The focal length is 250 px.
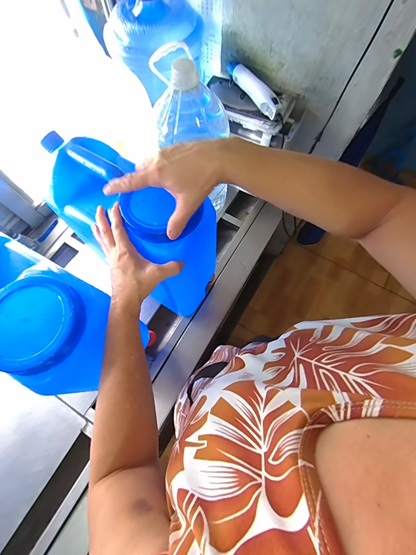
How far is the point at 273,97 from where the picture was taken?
2.112 ft

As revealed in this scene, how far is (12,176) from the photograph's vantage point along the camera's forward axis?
814mm

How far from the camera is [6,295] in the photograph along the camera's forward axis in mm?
324

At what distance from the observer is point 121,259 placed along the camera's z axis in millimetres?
360

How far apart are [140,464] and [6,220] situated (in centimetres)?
86.5

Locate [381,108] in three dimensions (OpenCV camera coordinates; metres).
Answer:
(0.518, -0.502, 0.750)

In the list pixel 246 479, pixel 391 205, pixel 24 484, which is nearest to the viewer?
pixel 246 479

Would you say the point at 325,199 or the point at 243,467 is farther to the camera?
the point at 325,199

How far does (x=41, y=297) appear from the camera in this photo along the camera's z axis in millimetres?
323

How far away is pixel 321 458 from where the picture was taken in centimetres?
16.3

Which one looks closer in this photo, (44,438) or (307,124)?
(44,438)

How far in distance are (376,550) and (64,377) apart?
0.365m

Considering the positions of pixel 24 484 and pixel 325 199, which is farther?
pixel 24 484

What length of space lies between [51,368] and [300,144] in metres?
0.880

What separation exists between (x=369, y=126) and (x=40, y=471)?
1360 millimetres

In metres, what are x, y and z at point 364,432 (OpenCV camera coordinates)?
(0.103, 0.102, 0.166)

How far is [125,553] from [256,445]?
11.5cm

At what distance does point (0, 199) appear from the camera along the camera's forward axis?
0.742 metres

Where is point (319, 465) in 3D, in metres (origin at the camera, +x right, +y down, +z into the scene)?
(0.070, 0.119, 0.159)

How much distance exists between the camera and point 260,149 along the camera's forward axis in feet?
0.930

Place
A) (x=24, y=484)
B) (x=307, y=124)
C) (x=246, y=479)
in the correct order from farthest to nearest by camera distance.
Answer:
(x=307, y=124) > (x=24, y=484) > (x=246, y=479)

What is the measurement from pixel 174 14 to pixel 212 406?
0.899 metres

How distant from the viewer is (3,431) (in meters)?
0.638
